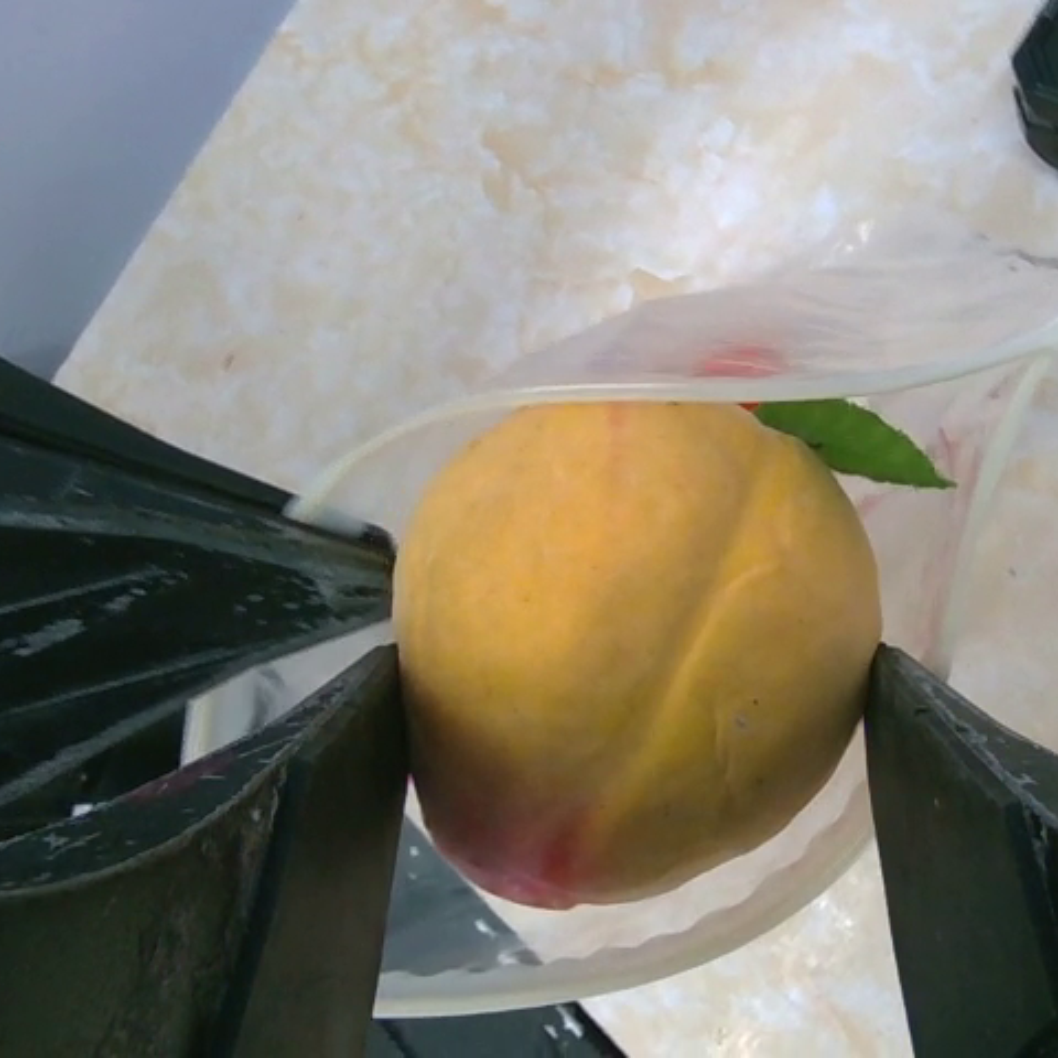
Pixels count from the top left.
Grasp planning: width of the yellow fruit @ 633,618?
about 0.066 m
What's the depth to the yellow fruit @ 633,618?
about 0.119 m
